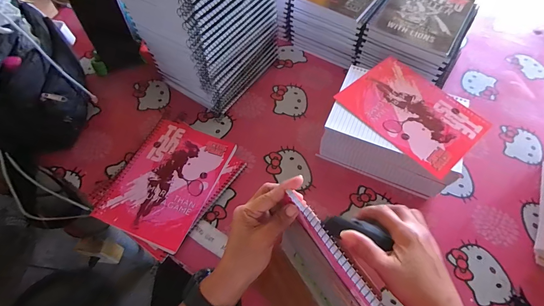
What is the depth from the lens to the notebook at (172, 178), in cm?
47.8
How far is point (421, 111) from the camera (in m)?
0.463
